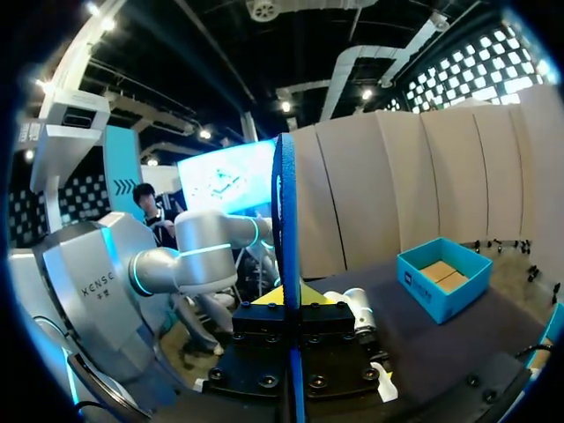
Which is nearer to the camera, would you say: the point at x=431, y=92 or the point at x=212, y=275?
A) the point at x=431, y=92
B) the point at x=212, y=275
B) the point at x=212, y=275
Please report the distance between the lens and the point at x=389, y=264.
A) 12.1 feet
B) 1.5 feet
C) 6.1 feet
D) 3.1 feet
D) 3.1 feet
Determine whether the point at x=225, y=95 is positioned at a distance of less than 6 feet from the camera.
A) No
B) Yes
A) No
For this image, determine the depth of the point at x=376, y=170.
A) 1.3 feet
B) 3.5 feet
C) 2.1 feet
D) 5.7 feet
D) 5.7 feet
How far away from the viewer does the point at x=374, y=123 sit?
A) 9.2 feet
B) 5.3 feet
B) 5.3 feet
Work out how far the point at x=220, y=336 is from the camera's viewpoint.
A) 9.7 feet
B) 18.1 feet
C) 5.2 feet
C) 5.2 feet
